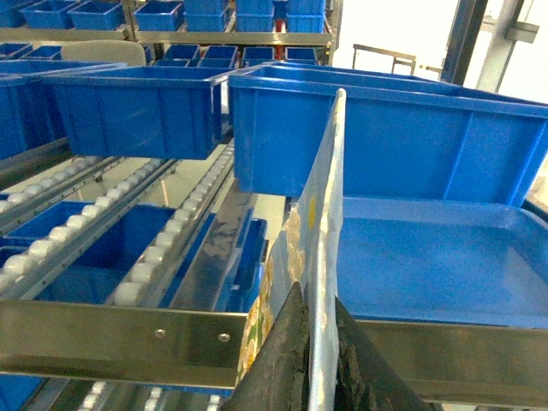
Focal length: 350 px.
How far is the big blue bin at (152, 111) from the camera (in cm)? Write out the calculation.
Physical span ≈ 33.0 cm
Edge pixels: (60, 108), (221, 114)
Apparent span = sqrt((221 - 60)^2 + (114 - 108)^2) = 161 px
Depth = focal length * physical span / apparent span = 350 * 33.0 / 161 = 71.7 cm
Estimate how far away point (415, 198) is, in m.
0.51
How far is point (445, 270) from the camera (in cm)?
40.1
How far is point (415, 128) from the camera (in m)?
0.46
